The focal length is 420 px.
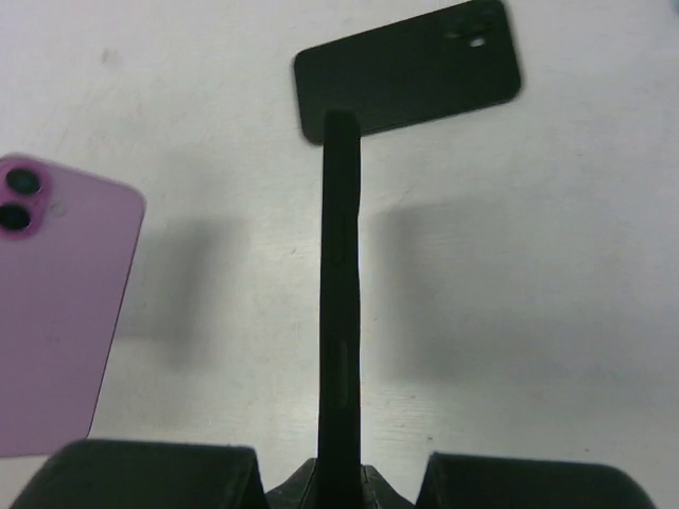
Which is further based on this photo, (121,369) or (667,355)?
(121,369)

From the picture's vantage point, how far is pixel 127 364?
32.4cm

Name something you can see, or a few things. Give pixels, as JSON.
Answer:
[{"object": "case", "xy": [341, 298]}, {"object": "phone", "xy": [58, 319]}]

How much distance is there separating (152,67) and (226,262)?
5.36 inches

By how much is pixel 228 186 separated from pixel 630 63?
238 mm

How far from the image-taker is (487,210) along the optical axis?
0.798 ft

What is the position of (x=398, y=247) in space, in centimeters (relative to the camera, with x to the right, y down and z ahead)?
(3.8, -0.3, 25.9)

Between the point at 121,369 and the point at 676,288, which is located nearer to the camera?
the point at 676,288

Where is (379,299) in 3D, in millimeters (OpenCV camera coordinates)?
(27, 30, 269)

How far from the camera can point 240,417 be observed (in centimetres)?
31.1

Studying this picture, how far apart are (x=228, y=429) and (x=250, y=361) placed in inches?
2.48

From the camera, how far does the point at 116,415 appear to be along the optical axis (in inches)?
13.33

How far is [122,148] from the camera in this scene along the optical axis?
28.7 centimetres

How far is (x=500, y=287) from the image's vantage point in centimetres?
25.1

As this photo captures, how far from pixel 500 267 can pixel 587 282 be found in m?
0.049

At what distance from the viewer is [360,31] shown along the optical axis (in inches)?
9.38

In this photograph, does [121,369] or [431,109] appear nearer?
[431,109]

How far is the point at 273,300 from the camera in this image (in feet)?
0.937
